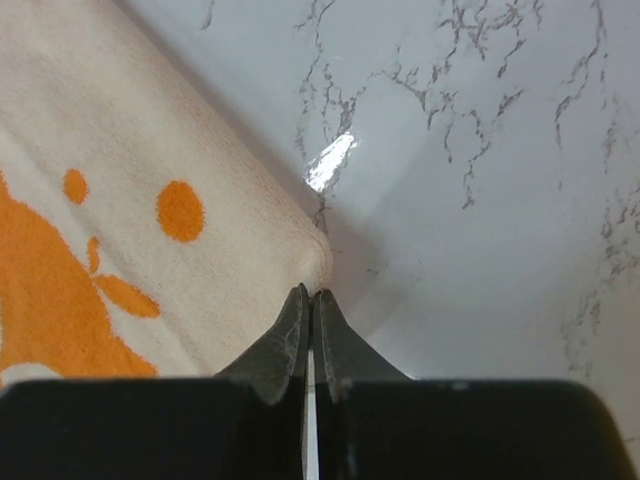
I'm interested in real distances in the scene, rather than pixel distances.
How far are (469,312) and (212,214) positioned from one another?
0.338 feet

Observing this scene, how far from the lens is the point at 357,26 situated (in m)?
0.155

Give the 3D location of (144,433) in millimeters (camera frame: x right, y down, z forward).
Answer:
(-13, 14, 32)

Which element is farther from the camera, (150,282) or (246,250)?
(150,282)

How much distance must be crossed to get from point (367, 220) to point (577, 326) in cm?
7.6

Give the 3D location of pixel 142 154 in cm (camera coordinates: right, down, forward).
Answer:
(-7.6, -3.6, 18.5)

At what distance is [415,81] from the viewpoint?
5.87 inches

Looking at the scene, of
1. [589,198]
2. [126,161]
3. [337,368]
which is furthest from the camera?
[126,161]

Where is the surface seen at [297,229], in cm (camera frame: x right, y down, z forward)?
(-0.8, -0.4, 15.7)

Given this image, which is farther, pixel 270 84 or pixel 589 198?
pixel 270 84

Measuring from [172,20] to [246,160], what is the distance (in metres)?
0.073

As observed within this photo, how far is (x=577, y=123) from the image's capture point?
0.433ft

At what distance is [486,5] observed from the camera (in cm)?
13.8

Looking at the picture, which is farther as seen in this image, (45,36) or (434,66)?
(45,36)

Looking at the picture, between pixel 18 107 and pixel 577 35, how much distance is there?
0.241 m

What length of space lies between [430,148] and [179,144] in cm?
9.9

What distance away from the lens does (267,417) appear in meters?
0.043

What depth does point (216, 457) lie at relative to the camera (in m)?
0.031

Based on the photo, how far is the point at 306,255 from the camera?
0.503ft

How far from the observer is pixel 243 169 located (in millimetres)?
168

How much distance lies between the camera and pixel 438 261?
15.2 centimetres

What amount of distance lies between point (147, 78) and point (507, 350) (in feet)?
0.576

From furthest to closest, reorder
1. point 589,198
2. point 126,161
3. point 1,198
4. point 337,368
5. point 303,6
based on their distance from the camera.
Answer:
point 1,198 > point 126,161 > point 303,6 > point 589,198 > point 337,368
